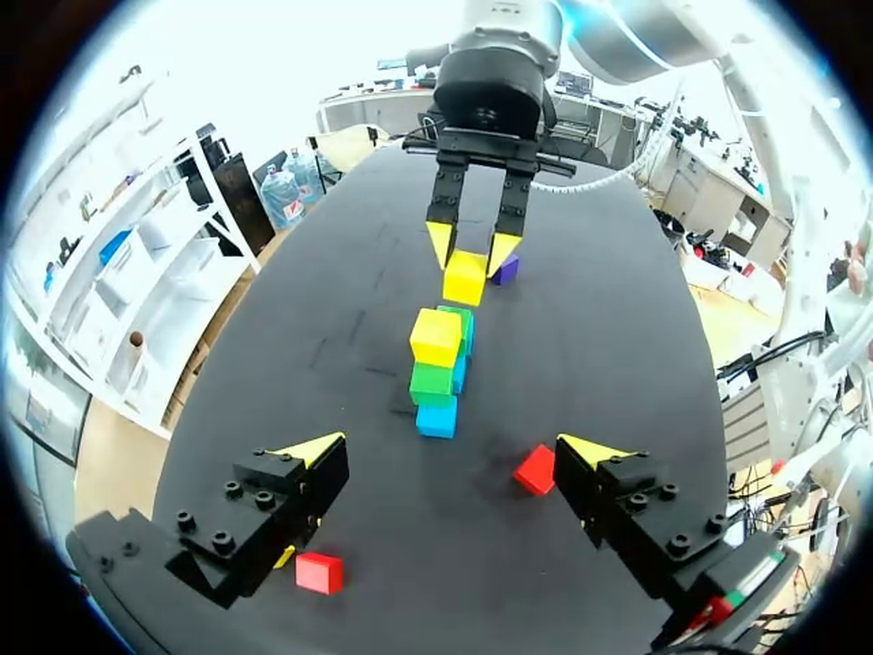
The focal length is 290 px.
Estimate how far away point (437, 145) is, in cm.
18.9
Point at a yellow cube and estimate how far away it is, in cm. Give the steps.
Position in the image: (434, 340)
Edge pixels: (431, 363), (440, 311)
Size in the image = sqrt((440 - 431)^2 + (363 - 311)^2) = 53 px
Physical size: about 3.8 cm
Distance from the camera = focal length * physical size / size in the image = 290 * 3.8 / 53 = 20.8 cm
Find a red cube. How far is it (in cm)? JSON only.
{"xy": [535, 474], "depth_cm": 19.5}
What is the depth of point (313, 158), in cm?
162.8
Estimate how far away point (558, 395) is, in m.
0.26
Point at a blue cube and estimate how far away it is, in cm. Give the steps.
Position in the image: (434, 422)
Edge pixels: (418, 414), (456, 417)
Size in the image = sqrt((456 - 418)^2 + (417 - 414)^2) = 38 px
Physical size: about 3.1 cm
Distance from the camera = focal length * physical size / size in the image = 290 * 3.1 / 38 = 23.7 cm
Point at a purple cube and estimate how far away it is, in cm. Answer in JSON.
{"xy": [508, 272], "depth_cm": 33.4}
